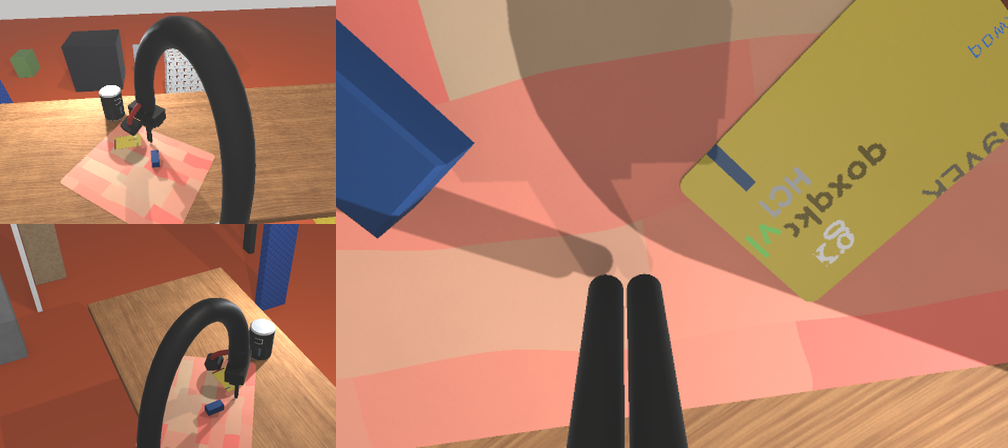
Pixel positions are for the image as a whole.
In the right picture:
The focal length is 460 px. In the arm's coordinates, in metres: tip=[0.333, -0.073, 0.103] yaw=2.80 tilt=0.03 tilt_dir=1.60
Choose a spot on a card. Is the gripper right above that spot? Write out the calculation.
Card: at (875, 113)
Where the gripper would land: (624, 276)
Offset right in the image ≈ 0.062 m
Offset up in the image ≈ 0.043 m
Image right, in the arm's axes = (cos(yaw), sin(yaw)) = (cos(2.80), sin(2.80)) = (-0.942, 0.335)
Image up, in the arm's axes = (-sin(yaw), cos(yaw)) = (-0.335, -0.942)
Move = offset right × image right + offset up × image up = 0.062 × (-0.942, 0.335) + 0.043 × (-0.335, -0.942) = (-0.073, -0.020) m
Target = tip + move = (0.333, -0.073) + (-0.073, -0.020) = (0.260, -0.093) m
Distance to move = √((-0.073)² + (-0.020)²) = 0.076 m
Lined up (within 0.02 m)? 0.076 ≥ 0.02, so no
